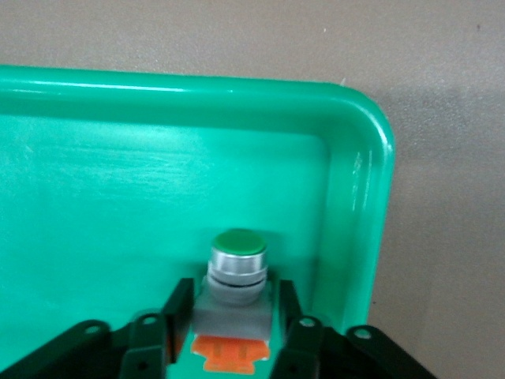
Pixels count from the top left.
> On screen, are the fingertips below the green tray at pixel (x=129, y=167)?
yep
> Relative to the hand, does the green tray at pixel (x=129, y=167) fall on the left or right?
left
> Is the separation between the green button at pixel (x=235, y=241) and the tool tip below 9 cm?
yep
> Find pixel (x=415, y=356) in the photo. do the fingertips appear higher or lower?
higher
